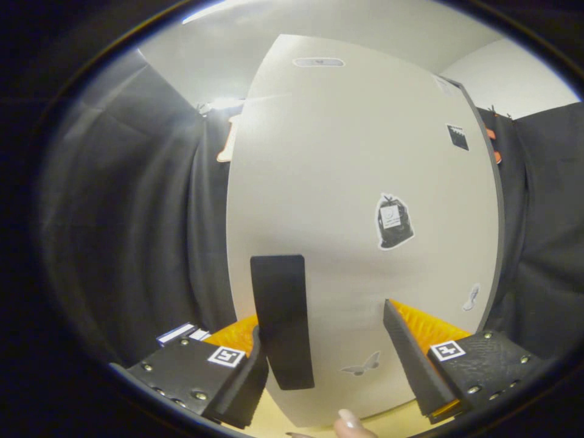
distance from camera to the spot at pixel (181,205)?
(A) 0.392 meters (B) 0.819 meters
B
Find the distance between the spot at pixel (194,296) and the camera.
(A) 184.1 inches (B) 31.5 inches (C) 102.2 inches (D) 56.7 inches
B
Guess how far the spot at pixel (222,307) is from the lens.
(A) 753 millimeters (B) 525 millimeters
A
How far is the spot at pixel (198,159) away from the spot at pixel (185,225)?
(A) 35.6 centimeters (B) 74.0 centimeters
A
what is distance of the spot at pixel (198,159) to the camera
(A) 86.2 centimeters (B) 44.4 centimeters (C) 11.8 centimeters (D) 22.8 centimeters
A
